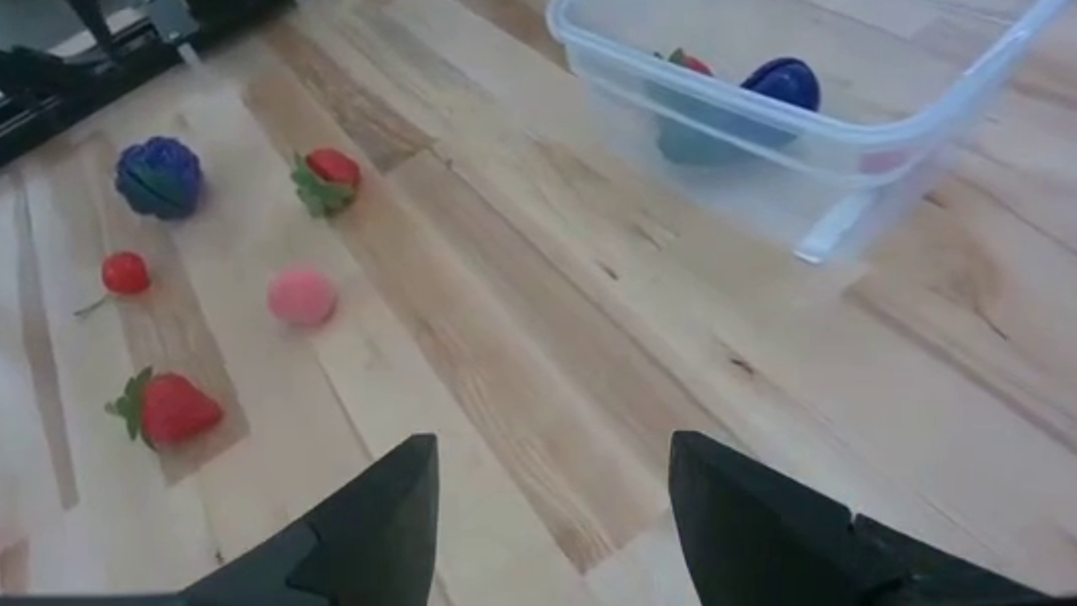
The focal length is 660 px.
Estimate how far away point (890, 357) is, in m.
0.251
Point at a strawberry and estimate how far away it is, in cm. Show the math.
Location: (166, 409)
Endpoints: (132, 379), (192, 438)
Span in the image = √((192 - 132)² + (438 - 379)²) = 84 px
Actual span ≈ 4.0 cm
Depth = focal length · actual span / span in the image = 660 · 4.0 / 84 = 31.4 cm
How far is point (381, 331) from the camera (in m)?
0.327
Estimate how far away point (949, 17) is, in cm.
34.6
